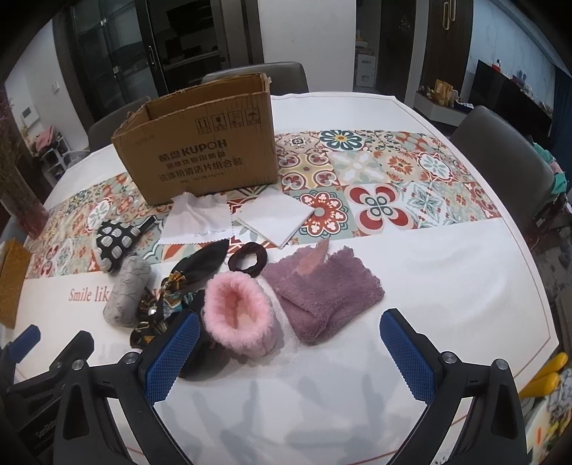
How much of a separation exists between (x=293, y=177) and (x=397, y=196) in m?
0.173

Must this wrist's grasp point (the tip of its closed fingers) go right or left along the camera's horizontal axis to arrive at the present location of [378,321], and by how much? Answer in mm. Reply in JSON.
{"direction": "right", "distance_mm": 96}

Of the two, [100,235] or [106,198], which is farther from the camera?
[106,198]

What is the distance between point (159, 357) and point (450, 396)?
10.4 centimetres

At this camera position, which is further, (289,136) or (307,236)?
(289,136)

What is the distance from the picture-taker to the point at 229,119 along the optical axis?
235 mm

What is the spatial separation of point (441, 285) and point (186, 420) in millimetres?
343

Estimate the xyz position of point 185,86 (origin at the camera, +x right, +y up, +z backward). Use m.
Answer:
(-1.627, 2.504, -2.475)

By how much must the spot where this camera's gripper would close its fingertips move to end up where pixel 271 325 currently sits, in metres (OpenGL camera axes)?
(-0.016, -0.031, -0.050)

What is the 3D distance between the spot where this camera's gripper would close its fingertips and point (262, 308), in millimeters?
63

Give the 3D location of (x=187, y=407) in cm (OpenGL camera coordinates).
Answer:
(-11.0, -17.3, -17.2)

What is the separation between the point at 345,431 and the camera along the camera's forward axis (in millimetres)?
156

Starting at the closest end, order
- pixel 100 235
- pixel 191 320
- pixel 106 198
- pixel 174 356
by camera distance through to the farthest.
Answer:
pixel 174 356, pixel 191 320, pixel 100 235, pixel 106 198

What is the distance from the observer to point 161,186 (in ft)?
0.998

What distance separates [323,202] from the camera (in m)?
0.315

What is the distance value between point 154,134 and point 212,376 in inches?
12.03

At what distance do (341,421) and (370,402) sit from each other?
34mm

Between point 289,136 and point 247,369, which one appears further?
point 289,136

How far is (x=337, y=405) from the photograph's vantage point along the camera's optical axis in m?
0.172

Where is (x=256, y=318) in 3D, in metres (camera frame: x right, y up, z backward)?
(-0.029, -0.062, -0.184)

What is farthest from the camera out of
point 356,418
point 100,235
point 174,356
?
point 100,235

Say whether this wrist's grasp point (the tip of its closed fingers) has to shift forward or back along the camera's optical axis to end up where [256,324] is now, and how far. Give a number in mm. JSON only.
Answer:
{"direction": "forward", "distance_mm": 48}

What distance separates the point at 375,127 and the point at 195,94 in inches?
16.16

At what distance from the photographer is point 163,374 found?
6.7 cm

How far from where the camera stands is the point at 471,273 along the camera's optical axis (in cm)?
23.5

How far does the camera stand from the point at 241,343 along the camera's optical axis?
0.169 metres

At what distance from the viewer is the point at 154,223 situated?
1.041 feet
